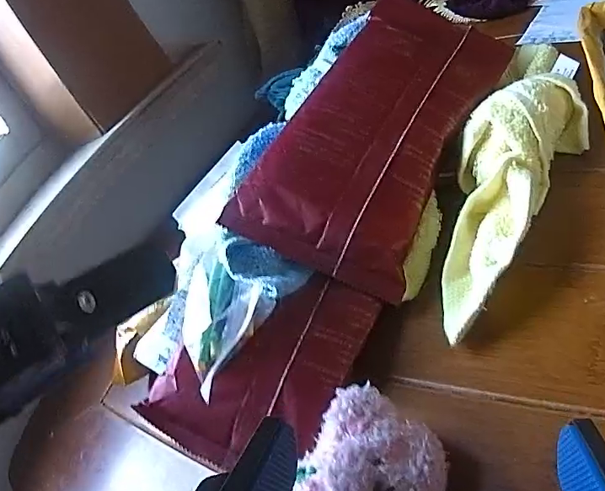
Figure out whether the spot at pixel column 320, row 140 or the spot at pixel column 46, row 111 is nearer the camera. Answer in a sentence.
Answer: I'd say the spot at pixel column 320, row 140.
Is the distance from the camera to the spot at pixel column 325, row 392 greater than the distance to the spot at pixel column 184, row 93? Return a boolean.
Answer: false
What is the depth value of the spot at pixel column 480, row 341? Roughly is fine. Answer in a sentence.
Answer: The spot at pixel column 480, row 341 sits about 19 centimeters away.
What distance separates the spot at pixel column 323, row 163 from the spot at pixel column 184, row 93? Roughly is fine. Answer in a sentence.
Answer: My estimate is 31 centimeters.
does the spot at pixel column 198, row 51 sit closer to the lens than the spot at pixel column 323, row 163 does
Return a boolean.
Answer: false
If you measured straight from the spot at pixel column 480, row 341 to the spot at pixel column 46, row 111 with a ruler, what would you get? Roughly is fine. Tell me briefly.
Answer: About 47 centimeters, straight-line.
